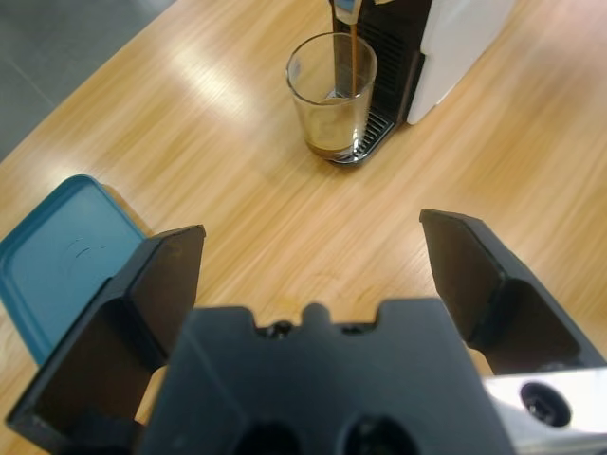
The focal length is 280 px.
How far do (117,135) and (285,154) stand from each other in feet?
0.752

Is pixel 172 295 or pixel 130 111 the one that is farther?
pixel 130 111

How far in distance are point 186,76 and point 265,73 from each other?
0.109 meters

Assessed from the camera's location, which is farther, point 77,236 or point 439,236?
point 77,236

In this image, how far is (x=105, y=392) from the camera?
0.220 ft

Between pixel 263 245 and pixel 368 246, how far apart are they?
0.368 ft

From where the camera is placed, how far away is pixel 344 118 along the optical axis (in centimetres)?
23.9

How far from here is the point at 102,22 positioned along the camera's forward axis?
1530 mm

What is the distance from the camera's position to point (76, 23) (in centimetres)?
156.1

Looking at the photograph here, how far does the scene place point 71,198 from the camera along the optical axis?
0.347 meters

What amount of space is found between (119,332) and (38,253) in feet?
1.250

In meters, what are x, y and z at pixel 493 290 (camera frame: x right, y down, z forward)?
(0.049, 0.012, 0.075)

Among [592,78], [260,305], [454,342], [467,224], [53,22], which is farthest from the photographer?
[53,22]

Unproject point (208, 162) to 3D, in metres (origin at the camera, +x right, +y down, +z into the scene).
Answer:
(-0.123, -0.100, 0.339)

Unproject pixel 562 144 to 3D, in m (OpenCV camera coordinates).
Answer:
(0.270, -0.108, 0.295)

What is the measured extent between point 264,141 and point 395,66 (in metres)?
0.163

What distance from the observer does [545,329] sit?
65 millimetres

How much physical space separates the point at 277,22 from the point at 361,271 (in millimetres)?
360

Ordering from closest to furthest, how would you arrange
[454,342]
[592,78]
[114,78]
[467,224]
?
1. [454,342]
2. [467,224]
3. [592,78]
4. [114,78]

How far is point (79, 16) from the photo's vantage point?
157.3cm

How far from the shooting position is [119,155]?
1.169 feet

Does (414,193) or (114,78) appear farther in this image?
(114,78)

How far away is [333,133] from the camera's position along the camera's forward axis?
25.5 centimetres
